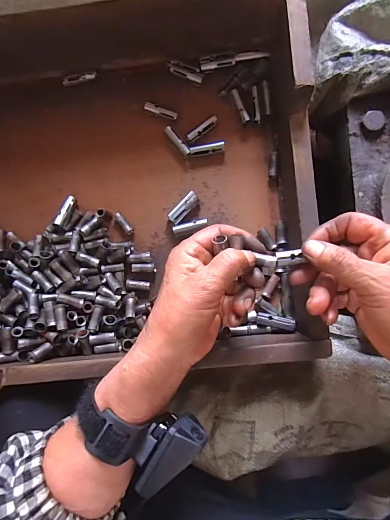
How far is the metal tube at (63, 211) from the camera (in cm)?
35.0
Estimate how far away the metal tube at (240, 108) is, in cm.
34.6
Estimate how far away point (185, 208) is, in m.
0.346
